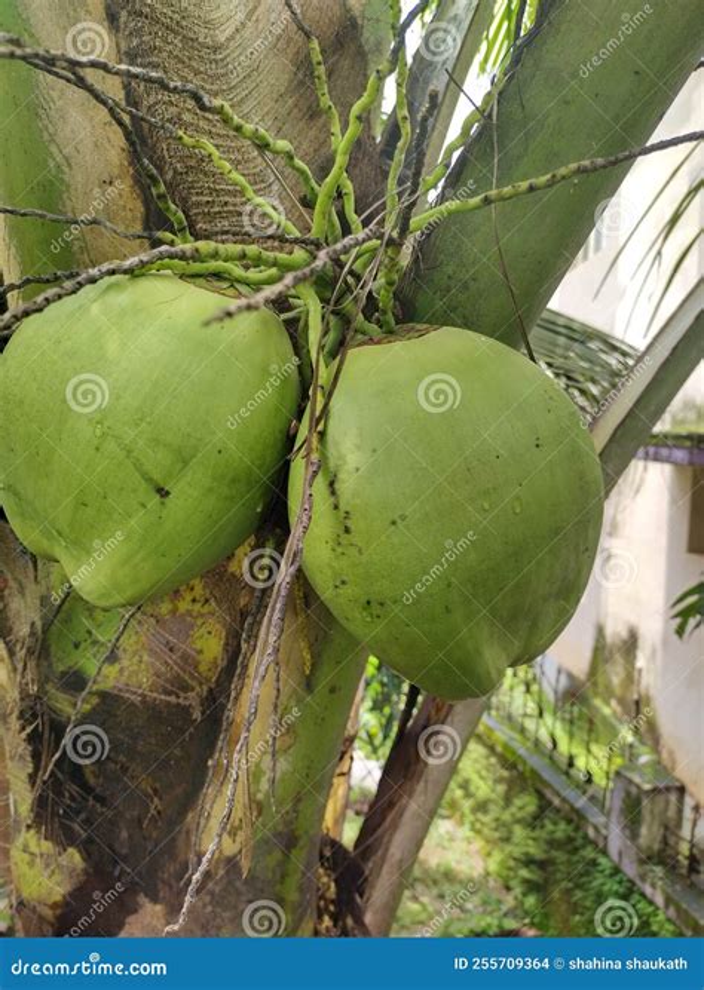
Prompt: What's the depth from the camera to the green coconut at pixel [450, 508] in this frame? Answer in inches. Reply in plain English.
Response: Roughly 33.5 inches.

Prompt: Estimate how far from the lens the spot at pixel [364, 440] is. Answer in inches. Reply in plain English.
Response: The spot at pixel [364, 440] sits about 33.7 inches away.

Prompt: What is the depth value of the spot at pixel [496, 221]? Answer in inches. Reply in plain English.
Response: Its depth is about 37.1 inches.

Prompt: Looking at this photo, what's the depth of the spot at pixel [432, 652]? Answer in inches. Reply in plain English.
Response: Looks like 34.6 inches.

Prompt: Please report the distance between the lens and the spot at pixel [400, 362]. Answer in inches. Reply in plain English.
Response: Somewhere near 34.3 inches.

